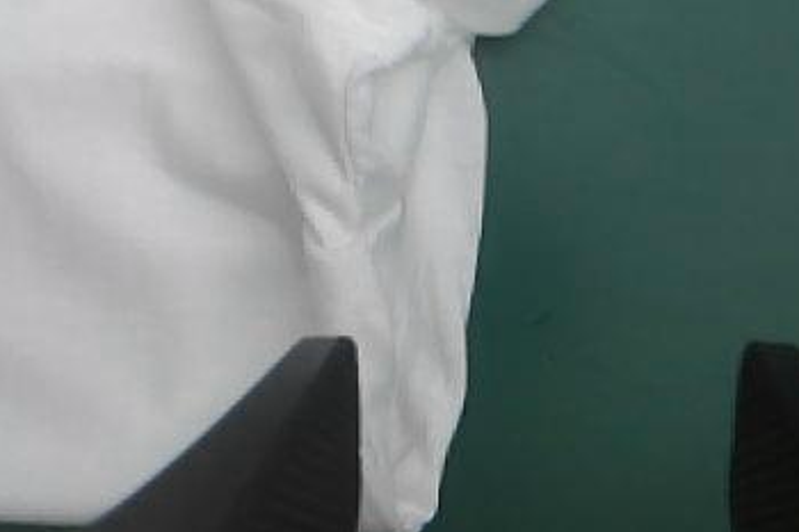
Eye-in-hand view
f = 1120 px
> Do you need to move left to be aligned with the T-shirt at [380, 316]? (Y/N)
Y.
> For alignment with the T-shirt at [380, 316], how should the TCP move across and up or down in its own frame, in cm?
Left: 4.2 cm, then down: 7.7 cm.
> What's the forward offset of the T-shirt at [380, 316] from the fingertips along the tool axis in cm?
15.3 cm.
